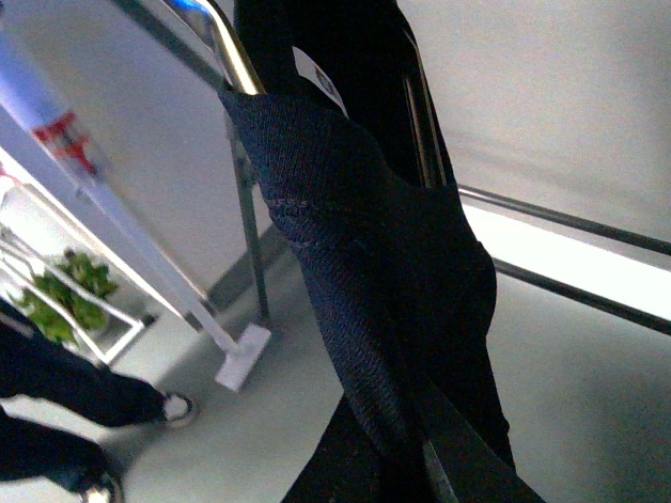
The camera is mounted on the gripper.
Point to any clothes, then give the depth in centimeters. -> (359, 276), 7.2 centimetres
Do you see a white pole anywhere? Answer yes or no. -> Yes.
